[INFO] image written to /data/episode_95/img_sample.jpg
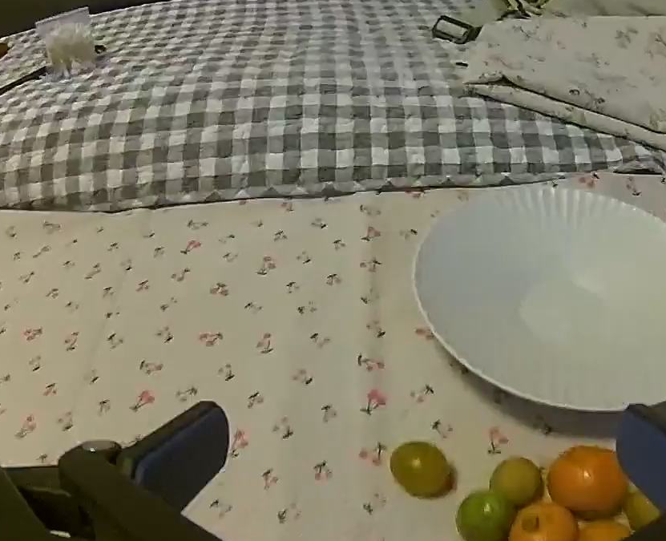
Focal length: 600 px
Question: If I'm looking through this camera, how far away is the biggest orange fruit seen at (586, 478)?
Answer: Around 10.5 inches.

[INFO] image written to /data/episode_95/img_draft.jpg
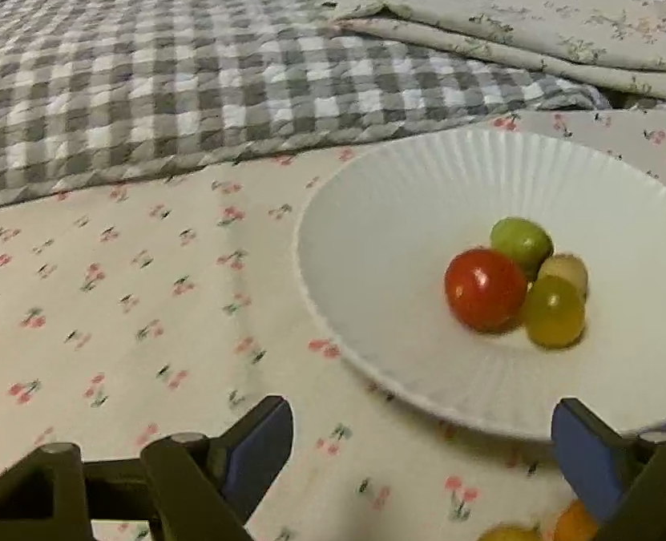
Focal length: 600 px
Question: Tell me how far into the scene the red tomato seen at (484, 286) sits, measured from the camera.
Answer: Around 10.1 inches.

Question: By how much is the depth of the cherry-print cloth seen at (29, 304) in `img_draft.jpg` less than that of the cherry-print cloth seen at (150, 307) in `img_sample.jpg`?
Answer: 5.5 inches.

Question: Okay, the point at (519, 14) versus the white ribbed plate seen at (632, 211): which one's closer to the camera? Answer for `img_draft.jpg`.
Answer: The white ribbed plate seen at (632, 211).

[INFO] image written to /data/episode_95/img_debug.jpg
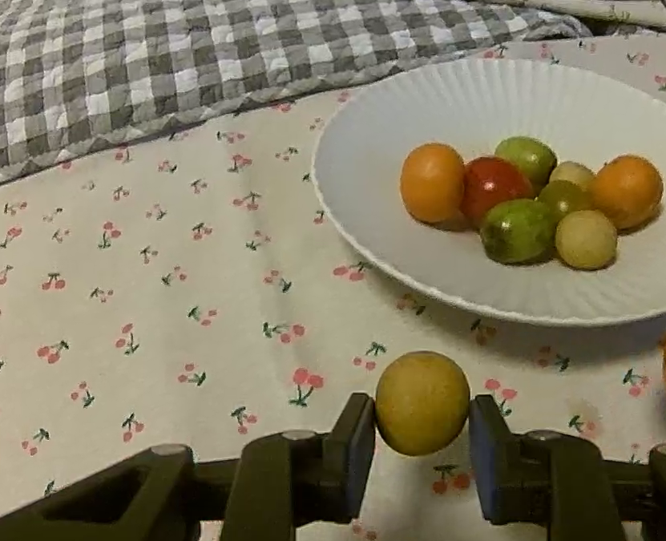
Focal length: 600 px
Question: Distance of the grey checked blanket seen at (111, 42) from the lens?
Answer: Around 15.1 inches.

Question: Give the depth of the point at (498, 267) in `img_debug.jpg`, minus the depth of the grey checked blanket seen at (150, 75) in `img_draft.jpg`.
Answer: -5.4 inches.

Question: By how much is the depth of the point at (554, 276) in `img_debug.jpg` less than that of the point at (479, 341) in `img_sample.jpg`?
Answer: 4.3 inches.

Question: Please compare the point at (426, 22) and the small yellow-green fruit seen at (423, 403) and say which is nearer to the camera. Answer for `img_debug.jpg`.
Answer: The small yellow-green fruit seen at (423, 403).

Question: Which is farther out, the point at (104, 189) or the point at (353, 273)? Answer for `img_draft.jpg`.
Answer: The point at (104, 189).

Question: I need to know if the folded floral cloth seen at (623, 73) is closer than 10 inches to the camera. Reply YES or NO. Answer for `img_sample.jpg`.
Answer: NO.

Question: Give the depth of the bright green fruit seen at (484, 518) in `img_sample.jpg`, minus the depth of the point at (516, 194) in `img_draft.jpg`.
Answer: -2.3 inches.

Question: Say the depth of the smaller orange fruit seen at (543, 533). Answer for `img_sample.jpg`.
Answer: Around 10.0 inches.

